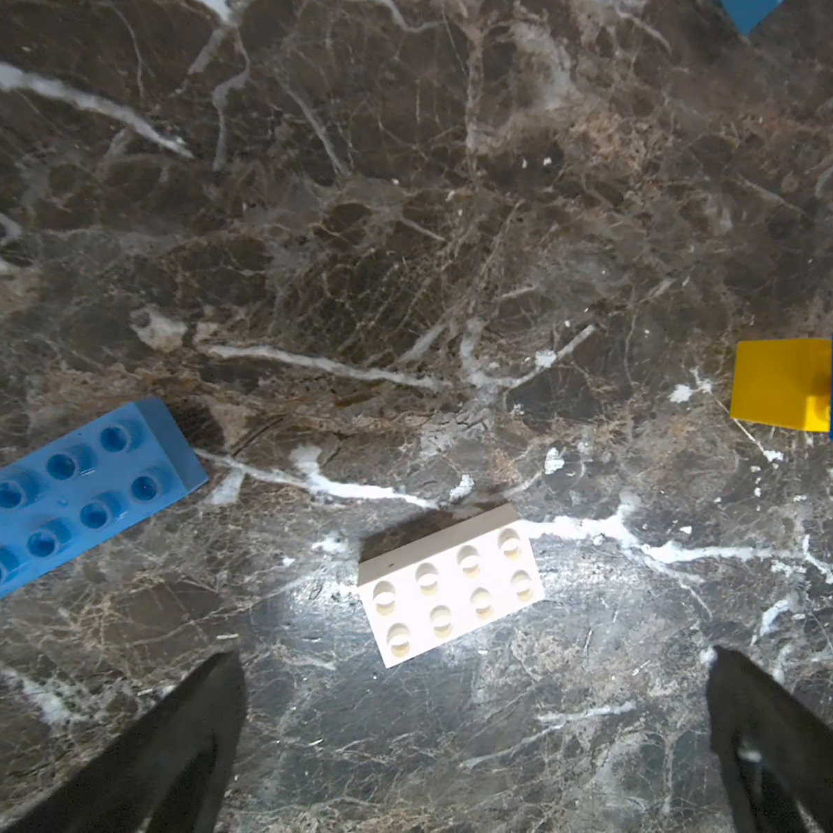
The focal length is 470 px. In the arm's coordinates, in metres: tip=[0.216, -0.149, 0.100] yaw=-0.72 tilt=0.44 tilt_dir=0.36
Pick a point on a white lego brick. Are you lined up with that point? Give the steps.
White lego brick: pixel (463, 577)
Spot straight below the gripper: (428, 544)
Offset right in the picture ≈ 0.012 m
Offset up in the picture ≈ -0.011 m
Picture right, in the arm's axes = (cos(yaw), sin(yaw)) = (cos(-0.72), sin(-0.72)) = (0.752, -0.659)
Picture up, in the arm's axes = (-sin(yaw), cos(yaw)) = (0.659, 0.752)
Move = offset right * picture right + offset up * picture up = 0.012 * (0.752, -0.659) + (-0.011) * (0.659, 0.752) = (0.002, -0.016) m
Goal = tip + move = (0.216, -0.149) + (0.002, -0.016) = (0.218, -0.165) m
Length of the move = sqrt(0.002^2 + (-0.016)^2) = 0.016 m
Lined up (within 0.02 m)? 0.016 < 0.02, so yes
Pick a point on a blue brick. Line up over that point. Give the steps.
Blue brick: pixel (116, 470)
Spot straight below the gripper: (428, 544)
Offset right in the picture ≈ -0.098 m
Offset up in the picture ≈ 0.031 m
Picture right, in the arm's axes = (cos(yaw), sin(yaw)) = (cos(-0.72), sin(-0.72)) = (0.752, -0.659)
Picture up, in the arm's axes = (-sin(yaw), cos(yaw)) = (0.659, 0.752)
Move = offset right * picture right + offset up * picture up = -0.098 * (0.752, -0.659) + 0.031 * (0.659, 0.752) = (-0.053, 0.088) m
Goal = tip + move = (0.216, -0.149) + (-0.053, 0.088) = (0.163, -0.061) m
Length of the move = sqrt((-0.053)^2 + 0.088^2) = 0.103 m
Lined up to begin with (within 0.02 m)? 0.103 >= 0.02, so no
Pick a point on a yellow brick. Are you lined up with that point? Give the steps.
Yellow brick: pixel (782, 371)
Spot straight below the gripper: (428, 544)
Offset right in the picture ≈ 0.136 m
Offset up in the picture ≈ 0.059 m
Picture right, in the arm's axes = (cos(yaw), sin(yaw)) = (cos(-0.72), sin(-0.72)) = (0.752, -0.659)
Picture up, in the arm's axes = (-sin(yaw), cos(yaw)) = (0.659, 0.752)
Move = offset right * picture right + offset up * picture up = 0.136 * (0.752, -0.659) + 0.059 * (0.659, 0.752) = (0.141, -0.045) m
Goal = tip + move = (0.216, -0.149) + (0.141, -0.045) = (0.357, -0.194) m
Length of the move = sqrt(0.141^2 + (-0.045)^2) = 0.148 m
Lined up (within 0.02 m)? 0.148 >= 0.02, so no
